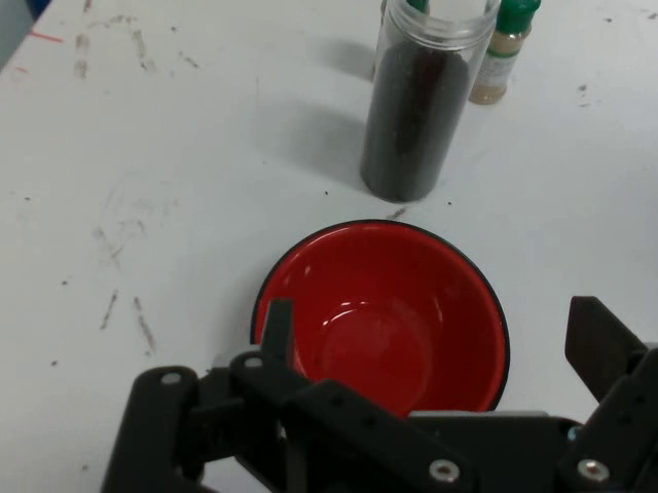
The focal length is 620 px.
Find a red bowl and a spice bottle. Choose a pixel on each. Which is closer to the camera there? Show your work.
Red bowl: at (381, 313), depth ≈ 43.3 cm
Spice bottle: at (501, 53), depth ≈ 49.3 cm
Depths: 43.3 < 49.3
Closer to the camera: red bowl
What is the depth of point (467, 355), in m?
0.39
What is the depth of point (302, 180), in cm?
49.6
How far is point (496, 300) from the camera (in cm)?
38.7
